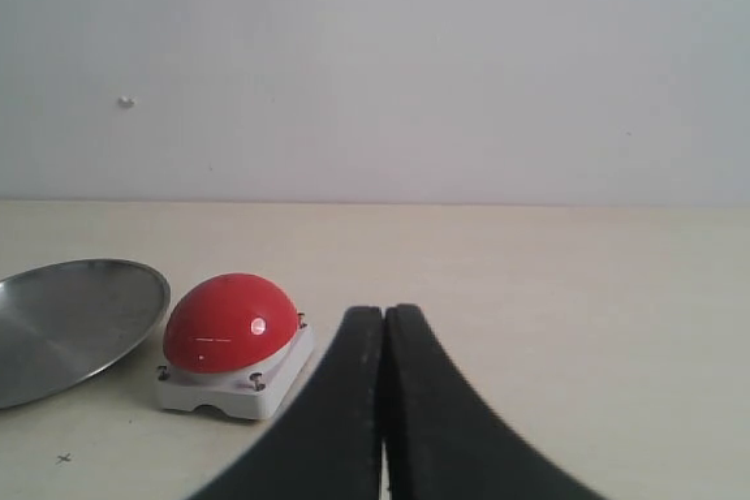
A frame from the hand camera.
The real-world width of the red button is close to ten centimetres.
